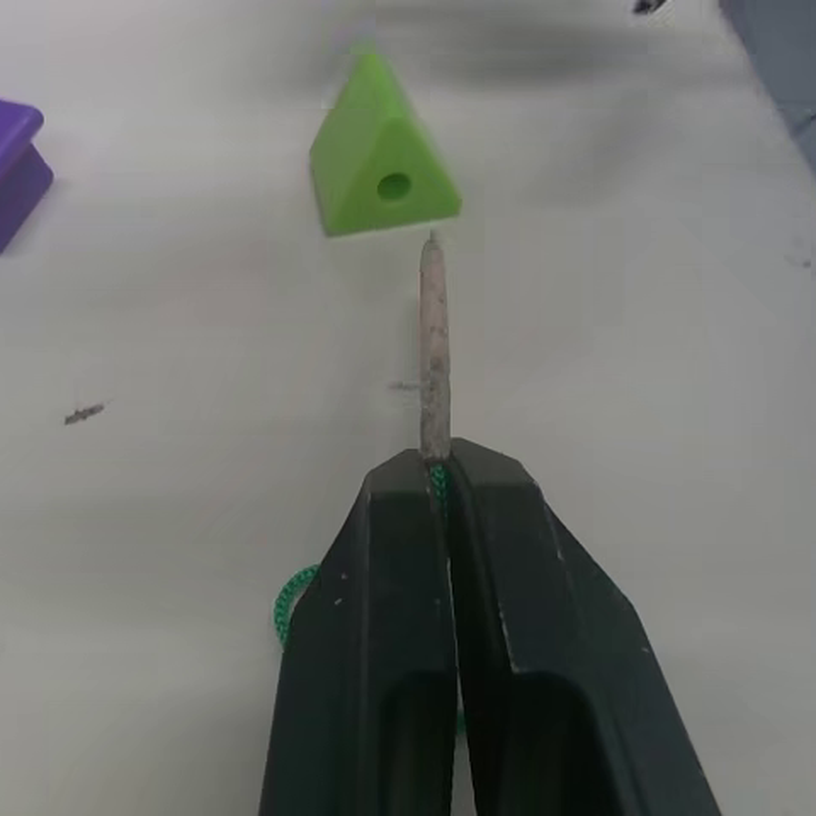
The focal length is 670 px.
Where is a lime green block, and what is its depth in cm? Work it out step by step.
Pixel: (381, 177)
Endpoints: (362, 54), (393, 226)
Apparent span = √((393 - 362)² + (226 - 54)²) = 175 px
Real span ≈ 3.9 cm
Distance from the camera = focal length · real span / apparent span = 670 · 3.9 / 175 = 14.9 cm
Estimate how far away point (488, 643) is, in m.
0.062
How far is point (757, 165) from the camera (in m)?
0.163
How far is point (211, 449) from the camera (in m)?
0.121
